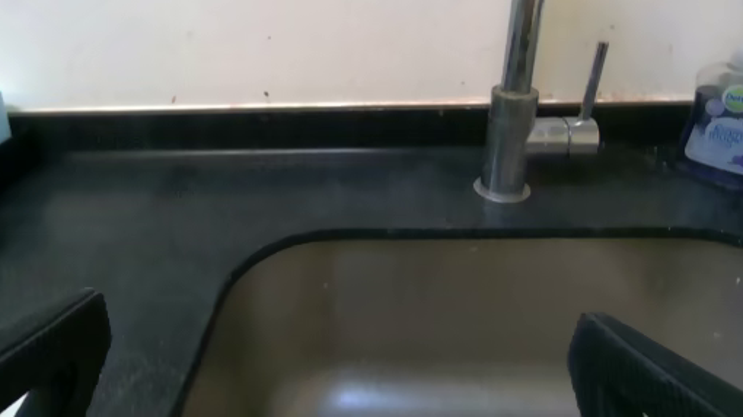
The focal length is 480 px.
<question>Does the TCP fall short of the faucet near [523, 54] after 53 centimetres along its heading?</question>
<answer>no</answer>
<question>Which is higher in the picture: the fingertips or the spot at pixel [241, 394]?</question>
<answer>the fingertips</answer>
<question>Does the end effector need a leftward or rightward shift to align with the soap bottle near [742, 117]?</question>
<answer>right</answer>
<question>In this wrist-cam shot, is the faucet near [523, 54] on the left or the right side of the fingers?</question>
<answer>right</answer>
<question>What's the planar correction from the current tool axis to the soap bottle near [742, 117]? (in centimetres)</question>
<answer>32.2 centimetres right, then 7.6 centimetres down</answer>
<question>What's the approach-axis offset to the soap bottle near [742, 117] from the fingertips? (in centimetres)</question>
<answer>29.1 centimetres</answer>
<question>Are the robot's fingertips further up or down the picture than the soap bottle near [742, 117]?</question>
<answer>down</answer>
